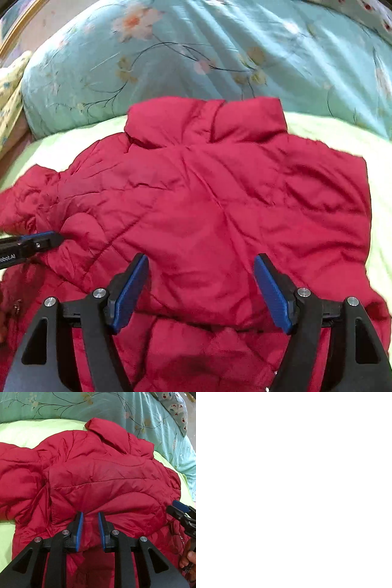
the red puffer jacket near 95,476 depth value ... 4.5 in.
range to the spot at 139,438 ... 13.7 in.
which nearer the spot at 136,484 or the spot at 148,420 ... The spot at 136,484.
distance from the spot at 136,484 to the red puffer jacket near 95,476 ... 2.6 in.
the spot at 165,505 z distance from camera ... 5.6 in.
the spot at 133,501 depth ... 4.9 in.
